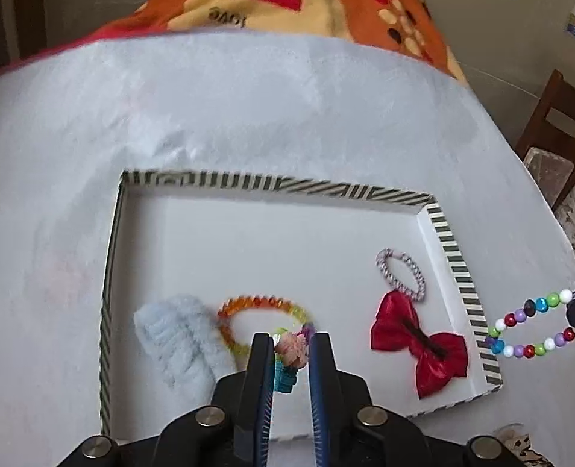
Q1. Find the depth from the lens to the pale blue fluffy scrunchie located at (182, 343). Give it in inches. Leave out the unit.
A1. 9.2

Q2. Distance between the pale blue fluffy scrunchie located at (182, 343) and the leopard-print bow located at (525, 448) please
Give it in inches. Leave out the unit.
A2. 12.6

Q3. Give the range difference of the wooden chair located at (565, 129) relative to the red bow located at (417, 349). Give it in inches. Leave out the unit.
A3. 24.5

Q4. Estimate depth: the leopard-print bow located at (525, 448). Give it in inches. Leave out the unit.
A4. 9.8

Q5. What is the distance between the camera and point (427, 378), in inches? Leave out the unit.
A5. 11.4

